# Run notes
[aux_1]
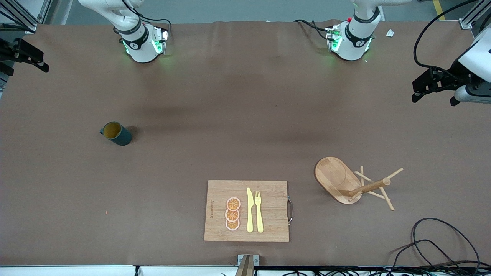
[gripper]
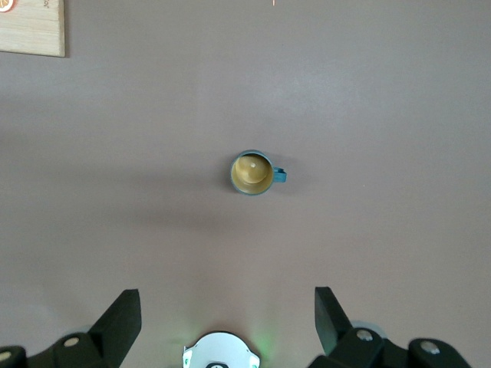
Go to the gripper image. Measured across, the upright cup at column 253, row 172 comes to 9 centimetres.
